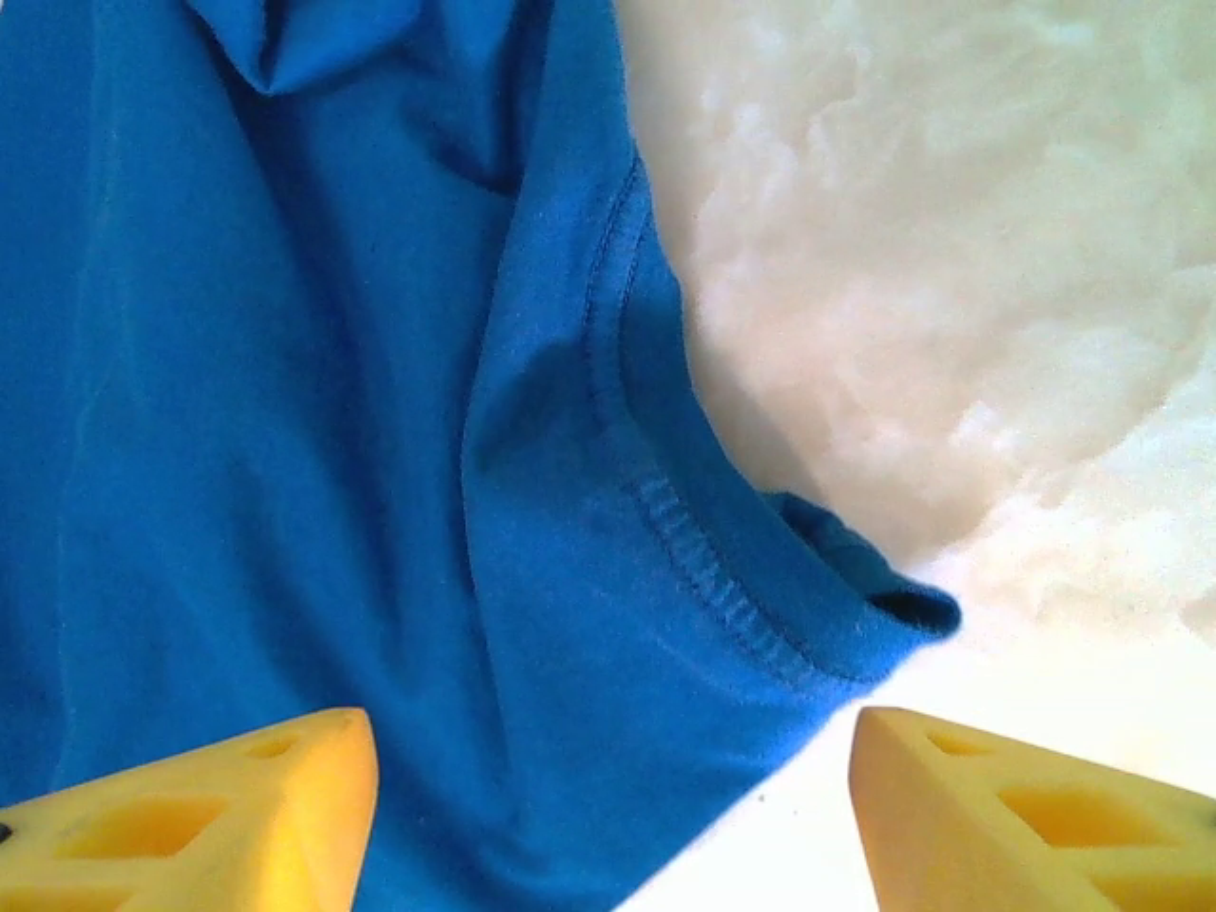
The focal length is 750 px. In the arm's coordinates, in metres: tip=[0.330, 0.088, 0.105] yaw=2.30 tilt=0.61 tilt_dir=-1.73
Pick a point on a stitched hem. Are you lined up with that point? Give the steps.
Stitched hem: at (703, 551)
Where the gripper would land if lowered straight down: (735, 643)
Error right in the picture ≈ -0.007 m
Error up in the picture ≈ 0.018 m
Picture right, in the arm's axes = (cos(yaw), sin(yaw)) = (cos(2.30), sin(2.30)) = (-0.666, 0.746)
Picture up, in the arm's axes = (-sin(yaw), cos(yaw)) = (-0.746, -0.666)
Move = error right · picture right + error up · picture up = -0.007 · (-0.666, 0.746) + 0.018 · (-0.746, -0.666) = (-0.009, -0.017) m
Goal = tip + move = (0.330, 0.088) + (-0.009, -0.017) = (0.321, 0.071) m
Distance to move = √((-0.009)² + (-0.017)²) = 0.019 m
Lined up (within 0.02 m)? 0.019 < 0.02, so yes
